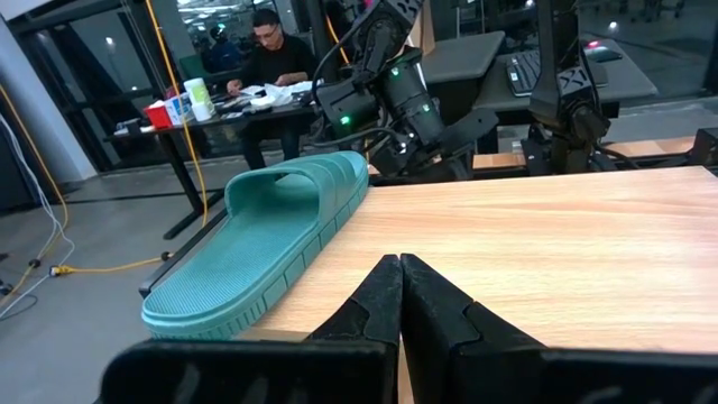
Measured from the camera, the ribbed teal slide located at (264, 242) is 28 cm away.
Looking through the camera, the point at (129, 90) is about 369 cm away.
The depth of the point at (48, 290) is 231 cm.
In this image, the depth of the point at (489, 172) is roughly 65 cm.
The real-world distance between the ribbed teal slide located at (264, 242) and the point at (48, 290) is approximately 286 cm.
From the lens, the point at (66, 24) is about 348 cm away.
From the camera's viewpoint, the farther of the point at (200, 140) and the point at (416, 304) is the point at (200, 140).
